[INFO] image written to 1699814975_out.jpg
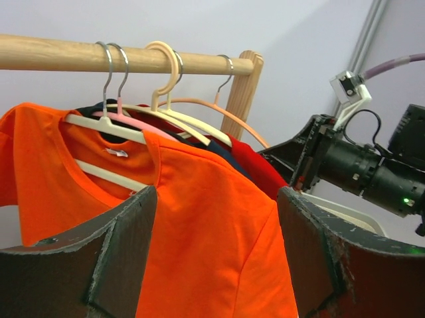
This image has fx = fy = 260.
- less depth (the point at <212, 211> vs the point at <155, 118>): point at <212, 211>
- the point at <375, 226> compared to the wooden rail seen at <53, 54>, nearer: wooden rail seen at <53, 54>
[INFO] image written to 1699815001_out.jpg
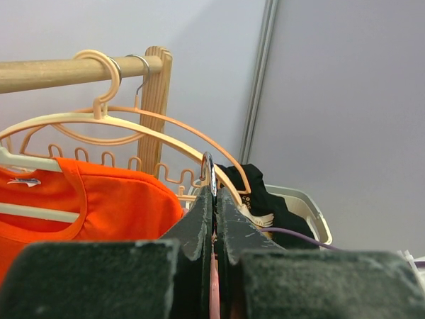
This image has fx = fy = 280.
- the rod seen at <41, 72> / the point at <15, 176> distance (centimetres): 10.8
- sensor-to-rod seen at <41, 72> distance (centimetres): 27.5
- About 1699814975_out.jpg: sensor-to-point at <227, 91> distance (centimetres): 68.2
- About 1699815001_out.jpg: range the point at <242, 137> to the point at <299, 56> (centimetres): 33.5
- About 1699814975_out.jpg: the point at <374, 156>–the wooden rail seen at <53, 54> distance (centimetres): 34.6
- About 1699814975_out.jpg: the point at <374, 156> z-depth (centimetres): 29.5
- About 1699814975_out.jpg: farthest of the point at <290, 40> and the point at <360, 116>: point at <360, 116>
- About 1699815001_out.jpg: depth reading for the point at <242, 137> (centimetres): 102.1
